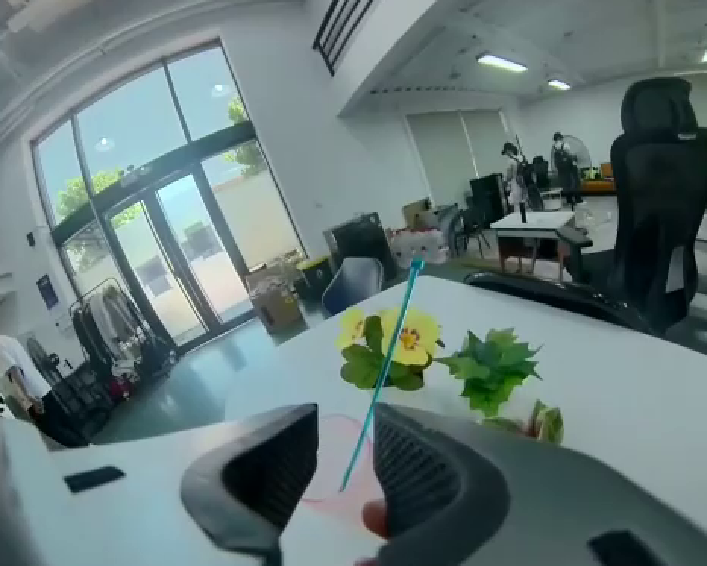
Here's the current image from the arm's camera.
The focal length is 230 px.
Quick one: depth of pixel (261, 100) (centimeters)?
Pixel (261, 100) sits about 255.1 centimeters away.

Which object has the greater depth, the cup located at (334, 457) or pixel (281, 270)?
Pixel (281, 270).

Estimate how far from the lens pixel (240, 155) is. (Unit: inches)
109.5 inches, roughly.

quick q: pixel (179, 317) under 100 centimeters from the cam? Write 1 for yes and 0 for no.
0

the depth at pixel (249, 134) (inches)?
It's about 107.9 inches away.

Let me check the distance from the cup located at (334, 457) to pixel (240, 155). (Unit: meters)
I'd say 3.585 meters.

